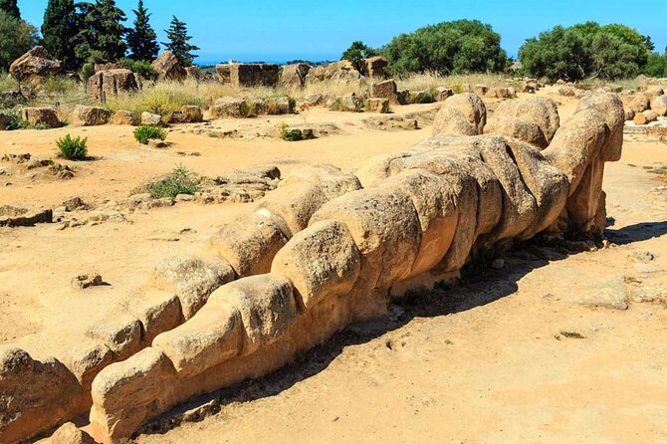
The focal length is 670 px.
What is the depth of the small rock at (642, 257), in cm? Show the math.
Endpoints: (632, 256), (654, 256)
Physical span ~ 26.3 cm
Apparent span = 654 - 632 = 22 px
Distance from the camera = focal length * physical span / apparent span = 670 * 26.3 / 22 = 801.0 cm
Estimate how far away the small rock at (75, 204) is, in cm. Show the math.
Endpoints: (62, 206), (83, 200)
Physical span ~ 35.4 cm
Apparent span = sqrt((83 - 62)**2 + (206 - 200)**2) = 22 px
Distance from the camera = focal length * physical span / apparent span = 670 * 35.4 / 22 = 1078.1 cm
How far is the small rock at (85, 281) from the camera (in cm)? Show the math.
Endpoints: (71, 283), (102, 278)
Physical span ~ 33.5 cm
Apparent span = sqrt((102 - 71)**2 + (283 - 278)**2) = 31 px
Distance from the camera = focal length * physical span / apparent span = 670 * 33.5 / 31 = 724.0 cm
